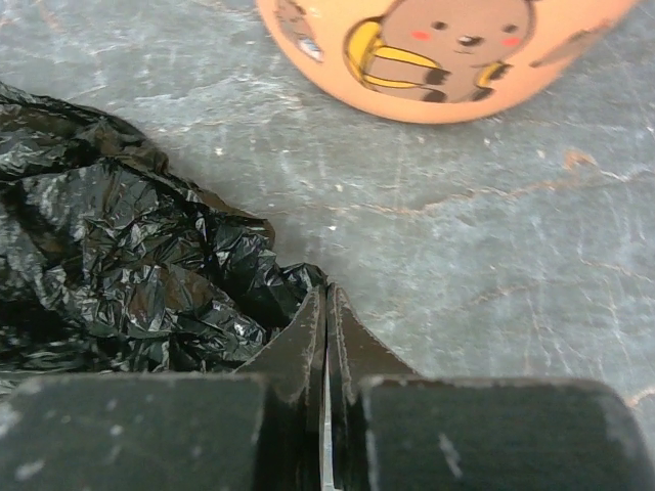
The estimated depth of point <522, 324> from the camera is 0.24 m.
As the crow flies, point <216, 406> to point <499, 150> is 0.26 m.
Looking through the camera, point <645, 221> is about 0.25 m away.
The straight-line distance between point <448, 69> and point <292, 223> is 0.11 m.
The camera sees point <448, 69> at a depth of 0.19 m.
Measured point to point, point <522, 324> and point <645, 221> are 0.10 m apart.
The range from the camera to point <499, 150> is 0.26 m.
The photo places point <230, 82> at a depth of 0.27 m.
